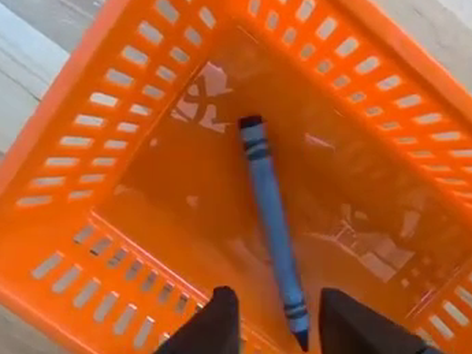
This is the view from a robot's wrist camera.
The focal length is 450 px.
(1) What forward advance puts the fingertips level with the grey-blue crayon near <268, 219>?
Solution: 5.5 centimetres
